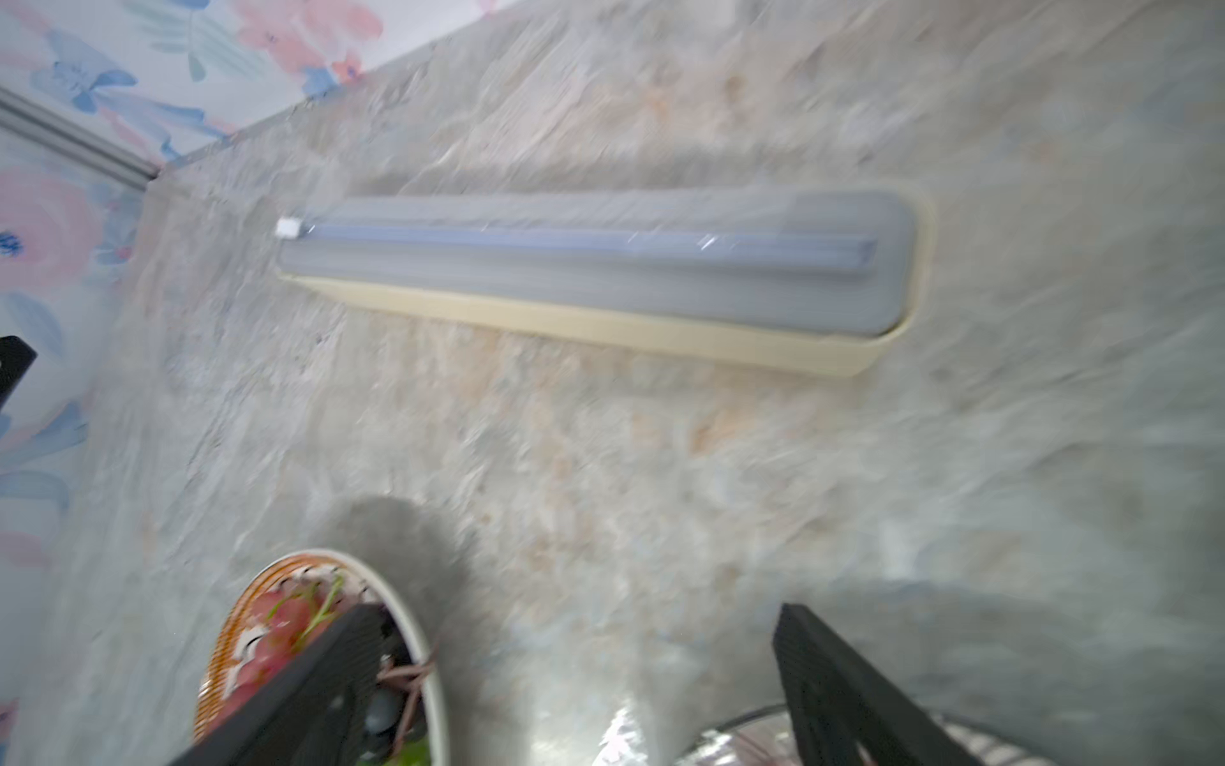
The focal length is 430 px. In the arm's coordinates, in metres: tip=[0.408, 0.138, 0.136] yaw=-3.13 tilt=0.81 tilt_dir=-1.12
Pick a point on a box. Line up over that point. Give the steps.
Box: at (597, 267)
Going straight down, the gripper lands at: (697, 558)
Error right in the picture ≈ -0.027 m
Error up in the picture ≈ 0.121 m
Picture right, in the arm's axes = (cos(yaw), sin(yaw)) = (cos(-3.13), sin(-3.13)) = (-1.000, -0.012)
Picture up, in the arm's axes = (-sin(yaw), cos(yaw)) = (0.012, -1.000)
Move = error right * picture right + error up * picture up = -0.027 * (-1.000, -0.012) + 0.121 * (0.012, -1.000) = (0.028, -0.121) m
New position = tip + move = (0.408, 0.138) + (0.028, -0.121) = (0.436, 0.017) m
Length of the move = sqrt(0.028^2 + (-0.121)^2) = 0.124 m
Lined up before moving (within 0.02 m)? 0.124 >= 0.02, so no
